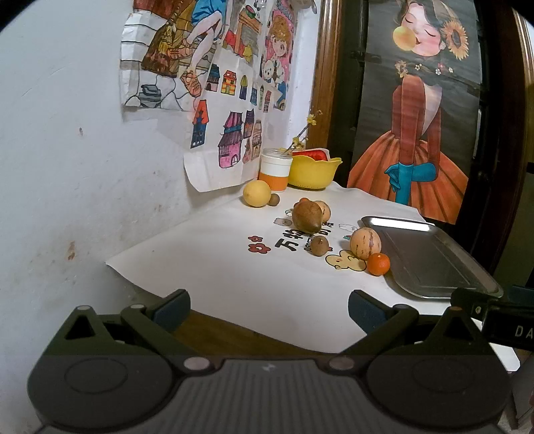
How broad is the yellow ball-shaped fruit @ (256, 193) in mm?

57mm

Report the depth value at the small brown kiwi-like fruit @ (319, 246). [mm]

342mm

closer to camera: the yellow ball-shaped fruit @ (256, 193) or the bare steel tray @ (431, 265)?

The bare steel tray

